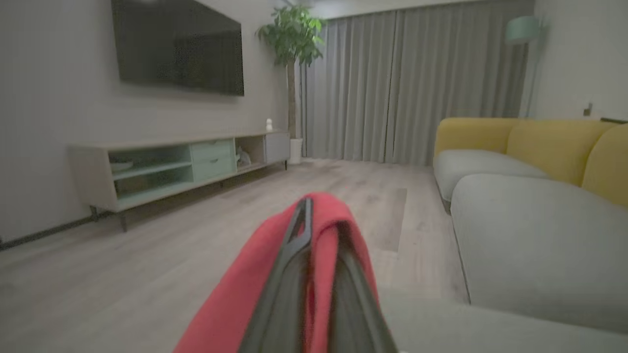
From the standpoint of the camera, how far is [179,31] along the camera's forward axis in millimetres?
1750

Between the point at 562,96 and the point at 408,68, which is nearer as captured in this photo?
the point at 562,96

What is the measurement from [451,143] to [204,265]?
2575 millimetres

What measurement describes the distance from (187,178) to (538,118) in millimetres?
3357

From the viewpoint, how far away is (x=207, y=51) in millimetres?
2013

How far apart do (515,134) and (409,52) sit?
5.835 ft

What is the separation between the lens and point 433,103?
10.402 feet

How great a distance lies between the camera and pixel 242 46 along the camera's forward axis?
252.2cm

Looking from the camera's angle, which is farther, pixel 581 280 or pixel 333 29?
pixel 333 29

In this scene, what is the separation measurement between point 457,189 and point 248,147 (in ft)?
6.641

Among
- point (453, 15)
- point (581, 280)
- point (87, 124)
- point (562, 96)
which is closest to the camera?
point (581, 280)

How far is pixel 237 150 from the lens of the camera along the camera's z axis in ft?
8.107

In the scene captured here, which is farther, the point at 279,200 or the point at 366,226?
the point at 279,200

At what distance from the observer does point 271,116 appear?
3188 mm

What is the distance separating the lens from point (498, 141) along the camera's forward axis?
7.494ft

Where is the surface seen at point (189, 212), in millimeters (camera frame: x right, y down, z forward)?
(-891, 180, 1699)

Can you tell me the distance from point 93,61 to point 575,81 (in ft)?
11.277

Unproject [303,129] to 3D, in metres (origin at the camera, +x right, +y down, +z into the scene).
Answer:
(-0.173, -0.950, 3.938)

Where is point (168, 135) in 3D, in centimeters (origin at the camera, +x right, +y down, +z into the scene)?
(-118.3, -42.4, 191.3)

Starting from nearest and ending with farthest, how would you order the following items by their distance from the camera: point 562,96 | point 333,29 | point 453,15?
point 562,96, point 453,15, point 333,29

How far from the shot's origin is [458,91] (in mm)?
3036

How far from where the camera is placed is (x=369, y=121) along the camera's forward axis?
3536 millimetres

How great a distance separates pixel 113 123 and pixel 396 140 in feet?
10.405
